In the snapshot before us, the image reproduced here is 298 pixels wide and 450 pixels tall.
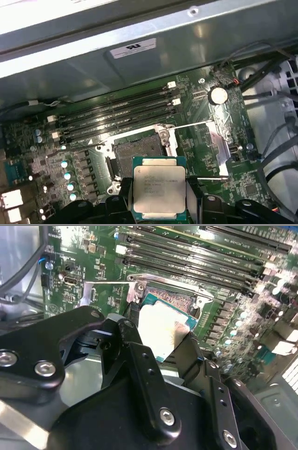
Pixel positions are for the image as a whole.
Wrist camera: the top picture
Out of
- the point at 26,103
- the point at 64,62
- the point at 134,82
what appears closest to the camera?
the point at 64,62

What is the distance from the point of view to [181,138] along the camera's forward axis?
0.752 feet

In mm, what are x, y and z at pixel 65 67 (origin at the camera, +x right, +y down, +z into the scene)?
(-55, -31, 123)

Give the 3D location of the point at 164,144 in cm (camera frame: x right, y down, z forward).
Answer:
(2.0, 3.7, 22.6)

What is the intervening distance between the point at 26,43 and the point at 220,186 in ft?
0.783

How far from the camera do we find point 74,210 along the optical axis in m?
0.101

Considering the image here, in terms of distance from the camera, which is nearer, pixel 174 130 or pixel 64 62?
pixel 64 62

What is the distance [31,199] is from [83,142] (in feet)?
0.306

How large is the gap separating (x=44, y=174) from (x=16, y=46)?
0.197 meters

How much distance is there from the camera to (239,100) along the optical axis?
22.9 centimetres

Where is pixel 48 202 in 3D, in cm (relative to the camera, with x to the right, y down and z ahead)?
(-12.5, 11.1, 23.0)

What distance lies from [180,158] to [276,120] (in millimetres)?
166

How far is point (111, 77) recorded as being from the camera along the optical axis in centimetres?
17.0

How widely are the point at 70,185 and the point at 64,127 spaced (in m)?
0.070

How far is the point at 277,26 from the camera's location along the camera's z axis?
156mm

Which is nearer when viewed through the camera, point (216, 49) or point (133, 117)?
point (216, 49)

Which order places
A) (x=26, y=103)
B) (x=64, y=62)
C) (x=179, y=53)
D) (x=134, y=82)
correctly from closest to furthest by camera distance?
(x=64, y=62) → (x=179, y=53) → (x=26, y=103) → (x=134, y=82)

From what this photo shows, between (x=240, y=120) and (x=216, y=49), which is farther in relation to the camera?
(x=240, y=120)

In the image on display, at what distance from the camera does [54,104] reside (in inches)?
8.45

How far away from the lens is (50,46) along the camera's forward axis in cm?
8.3

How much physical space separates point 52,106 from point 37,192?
0.365 feet

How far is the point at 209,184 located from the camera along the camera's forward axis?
0.228 m

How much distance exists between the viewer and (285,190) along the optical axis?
23.9 cm
